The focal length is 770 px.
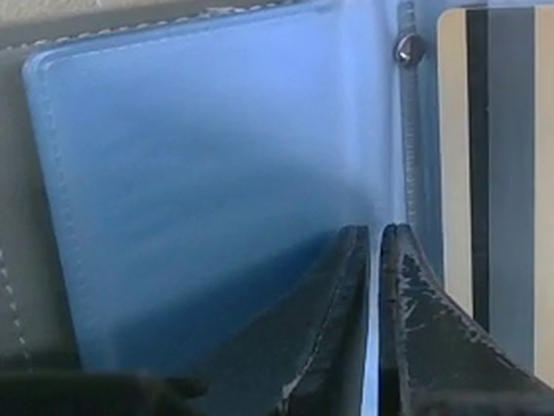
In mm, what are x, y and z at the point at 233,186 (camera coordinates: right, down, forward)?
(-7, -4, 140)

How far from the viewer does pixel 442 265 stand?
161 millimetres

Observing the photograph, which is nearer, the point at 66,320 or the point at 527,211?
the point at 66,320

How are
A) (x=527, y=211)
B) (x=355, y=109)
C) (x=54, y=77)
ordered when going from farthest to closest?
1. (x=527, y=211)
2. (x=355, y=109)
3. (x=54, y=77)

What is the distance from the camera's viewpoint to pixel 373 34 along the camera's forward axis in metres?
0.140

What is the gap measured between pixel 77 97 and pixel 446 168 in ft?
0.235

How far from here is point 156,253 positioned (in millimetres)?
138

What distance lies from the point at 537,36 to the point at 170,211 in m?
0.080

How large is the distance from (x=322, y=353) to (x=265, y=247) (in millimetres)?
61

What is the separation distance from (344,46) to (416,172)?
0.101 ft

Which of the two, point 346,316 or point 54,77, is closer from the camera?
point 346,316

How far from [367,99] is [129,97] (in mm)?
44

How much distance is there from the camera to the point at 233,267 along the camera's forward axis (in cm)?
14.6

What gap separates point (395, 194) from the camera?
0.502 ft

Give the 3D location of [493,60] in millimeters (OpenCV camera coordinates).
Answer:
(43, -30, 148)

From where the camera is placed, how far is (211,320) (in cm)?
14.8

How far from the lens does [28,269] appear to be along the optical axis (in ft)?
0.433

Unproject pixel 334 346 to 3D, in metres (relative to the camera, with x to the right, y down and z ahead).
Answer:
(0.007, 0.016, 0.090)

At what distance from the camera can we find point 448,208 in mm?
157

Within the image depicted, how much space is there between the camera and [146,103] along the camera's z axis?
0.129m

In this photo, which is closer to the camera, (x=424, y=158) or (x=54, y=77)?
(x=54, y=77)

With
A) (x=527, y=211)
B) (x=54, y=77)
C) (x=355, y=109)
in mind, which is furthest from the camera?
(x=527, y=211)

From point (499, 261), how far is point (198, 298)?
0.066 meters
